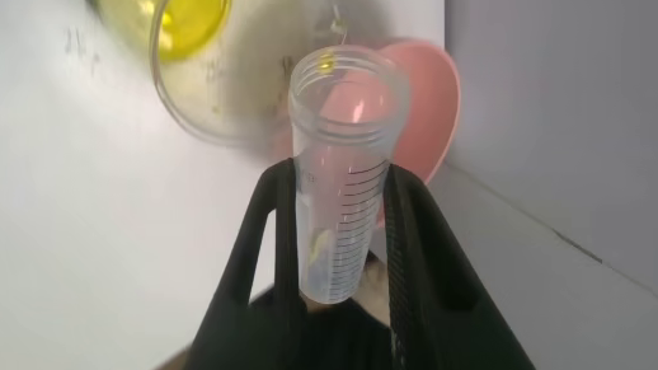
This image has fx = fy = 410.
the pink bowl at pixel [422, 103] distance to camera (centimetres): 33.1
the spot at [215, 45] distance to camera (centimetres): 25.4
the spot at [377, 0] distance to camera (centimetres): 31.4
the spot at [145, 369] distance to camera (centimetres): 36.8
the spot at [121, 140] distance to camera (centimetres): 24.8
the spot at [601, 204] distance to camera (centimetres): 34.9
